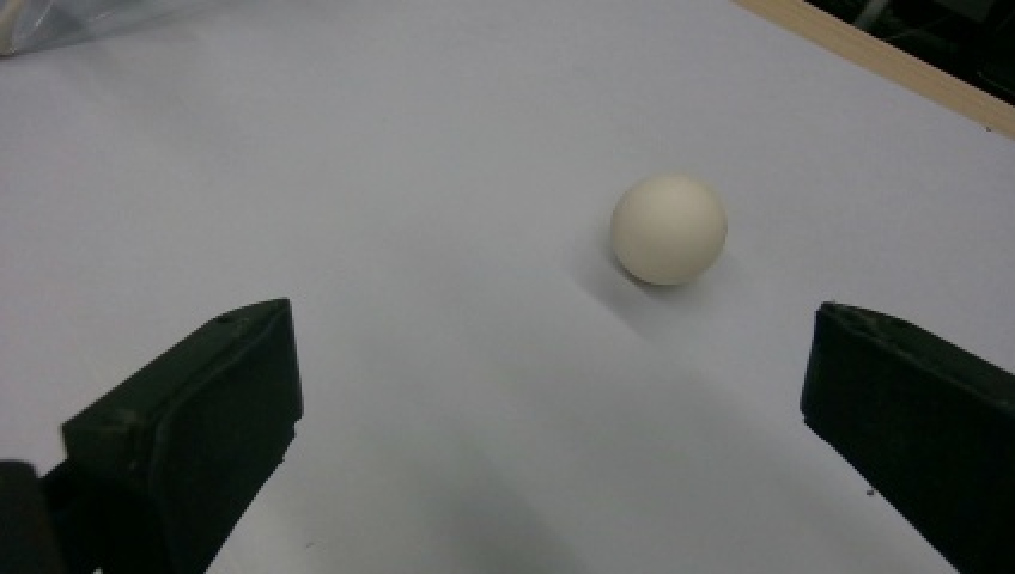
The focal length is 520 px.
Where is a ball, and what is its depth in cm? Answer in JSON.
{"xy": [666, 228], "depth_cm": 17.2}
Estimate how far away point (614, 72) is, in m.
0.268
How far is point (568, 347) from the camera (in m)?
0.178
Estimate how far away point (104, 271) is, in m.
0.177
